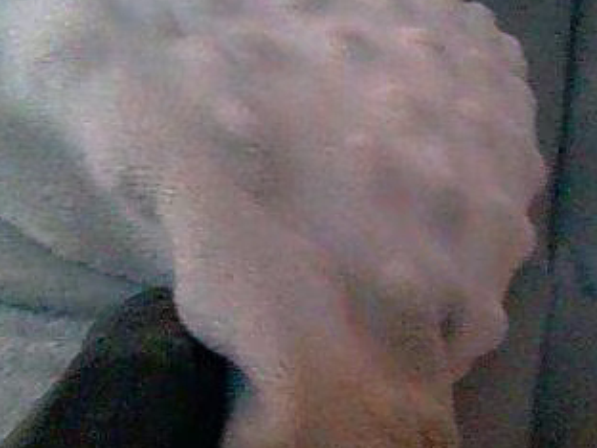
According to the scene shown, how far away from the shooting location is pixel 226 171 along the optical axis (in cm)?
9.1

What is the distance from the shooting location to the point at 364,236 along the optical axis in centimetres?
10.5

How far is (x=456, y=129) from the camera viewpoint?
14.6 cm

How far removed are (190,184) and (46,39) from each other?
2.6 centimetres

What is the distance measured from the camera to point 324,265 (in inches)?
3.67

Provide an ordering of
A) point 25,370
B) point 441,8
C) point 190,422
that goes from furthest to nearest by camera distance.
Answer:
point 441,8
point 25,370
point 190,422

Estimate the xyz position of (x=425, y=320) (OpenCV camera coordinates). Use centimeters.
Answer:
(1.7, 1.3, 10.1)

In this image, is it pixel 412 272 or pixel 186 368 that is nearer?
pixel 186 368

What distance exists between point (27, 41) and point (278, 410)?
2.04 inches

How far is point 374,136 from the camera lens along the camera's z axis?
0.405ft

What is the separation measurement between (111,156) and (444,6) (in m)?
0.123

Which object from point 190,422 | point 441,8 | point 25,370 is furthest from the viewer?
point 441,8

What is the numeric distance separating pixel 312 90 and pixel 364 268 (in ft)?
0.125

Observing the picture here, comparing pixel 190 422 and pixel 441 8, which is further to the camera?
pixel 441 8

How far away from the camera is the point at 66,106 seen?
90mm

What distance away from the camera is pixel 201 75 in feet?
0.347

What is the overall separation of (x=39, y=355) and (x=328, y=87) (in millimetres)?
62

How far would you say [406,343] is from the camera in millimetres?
96

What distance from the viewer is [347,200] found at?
108 mm

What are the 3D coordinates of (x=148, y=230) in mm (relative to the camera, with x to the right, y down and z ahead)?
(-16, 1, 88)

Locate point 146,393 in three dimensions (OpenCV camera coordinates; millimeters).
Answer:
(-14, 16, 72)
